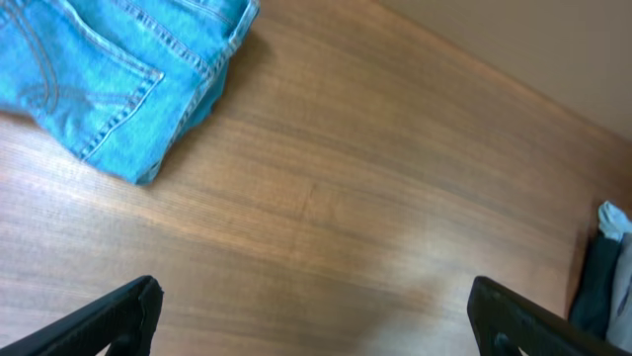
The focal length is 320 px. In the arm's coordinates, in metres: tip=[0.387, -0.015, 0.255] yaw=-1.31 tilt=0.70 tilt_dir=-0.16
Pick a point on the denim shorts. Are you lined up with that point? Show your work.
Denim shorts: at (115, 63)
Where the gripper would land if it went straight down: (234, 250)
Gap right in the picture ≈ -0.122 m
Gap up in the picture ≈ 0.172 m
Picture right, in the arm's axes = (cos(yaw), sin(yaw)) = (cos(-1.31), sin(-1.31)) = (0.258, -0.966)
Picture up, in the arm's axes = (-sin(yaw), cos(yaw)) = (0.966, 0.258)
Move = gap right × picture right + gap up × picture up = -0.122 × (0.258, -0.966) + 0.172 × (0.966, 0.258) = (0.135, 0.162) m
Goal = tip + move = (0.387, -0.015) + (0.135, 0.162) = (0.522, 0.147) m
Length of the move = √(0.135² + 0.162²) = 0.211 m
Lined up (within 0.02 m)? 0.211 ≥ 0.02, so no
